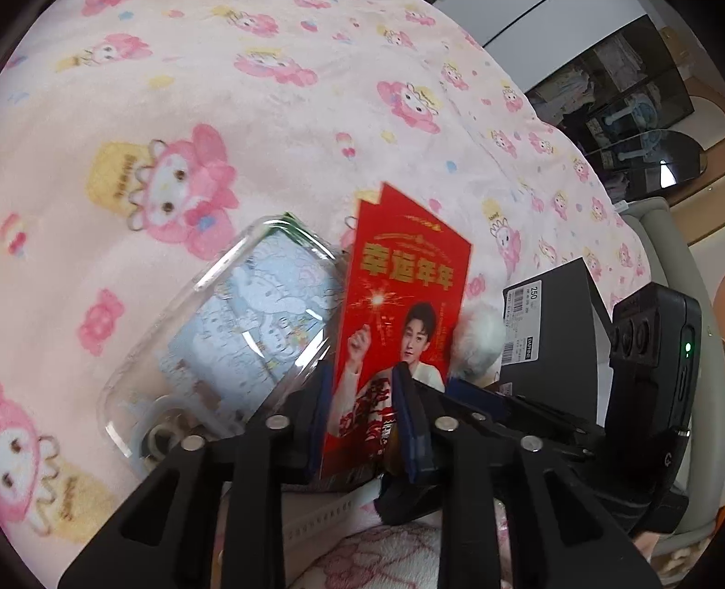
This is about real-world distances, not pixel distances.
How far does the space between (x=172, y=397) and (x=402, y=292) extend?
120 millimetres

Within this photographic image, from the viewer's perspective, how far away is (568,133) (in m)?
1.263

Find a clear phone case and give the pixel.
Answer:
(237,328)

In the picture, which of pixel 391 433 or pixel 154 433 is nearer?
pixel 154 433

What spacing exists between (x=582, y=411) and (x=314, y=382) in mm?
210

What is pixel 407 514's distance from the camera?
0.431 ft

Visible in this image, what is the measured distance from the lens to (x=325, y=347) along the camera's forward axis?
12.8 cm

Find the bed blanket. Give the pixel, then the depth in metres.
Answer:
[278,135], 0.169 metres

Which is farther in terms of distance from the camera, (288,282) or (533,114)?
(533,114)

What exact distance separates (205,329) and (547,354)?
0.876 ft

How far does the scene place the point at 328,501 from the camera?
5.06 inches

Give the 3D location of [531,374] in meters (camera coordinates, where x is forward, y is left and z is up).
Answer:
(0.224, -0.158, -0.074)

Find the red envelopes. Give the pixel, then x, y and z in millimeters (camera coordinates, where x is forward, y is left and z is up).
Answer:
(403, 318), at (142, -21, -12)

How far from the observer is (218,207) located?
0.143 meters

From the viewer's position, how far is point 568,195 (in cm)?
60.4

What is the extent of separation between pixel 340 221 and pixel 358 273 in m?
0.084

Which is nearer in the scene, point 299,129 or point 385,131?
point 299,129

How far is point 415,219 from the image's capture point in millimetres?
141

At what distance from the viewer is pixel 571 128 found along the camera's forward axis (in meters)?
1.220

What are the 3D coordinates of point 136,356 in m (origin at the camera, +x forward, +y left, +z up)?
(0.098, 0.104, -0.028)
